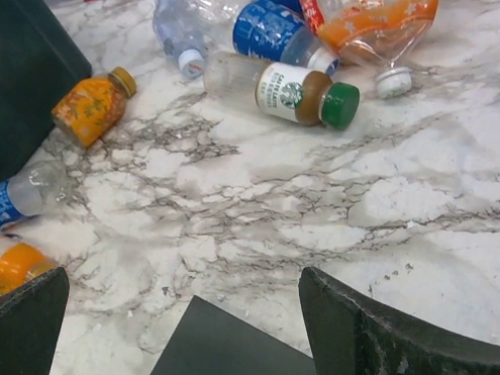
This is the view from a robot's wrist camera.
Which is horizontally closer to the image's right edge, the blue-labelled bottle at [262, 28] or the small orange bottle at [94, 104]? the blue-labelled bottle
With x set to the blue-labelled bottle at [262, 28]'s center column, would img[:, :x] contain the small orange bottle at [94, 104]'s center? yes
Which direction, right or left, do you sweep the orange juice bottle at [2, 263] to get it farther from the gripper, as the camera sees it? left
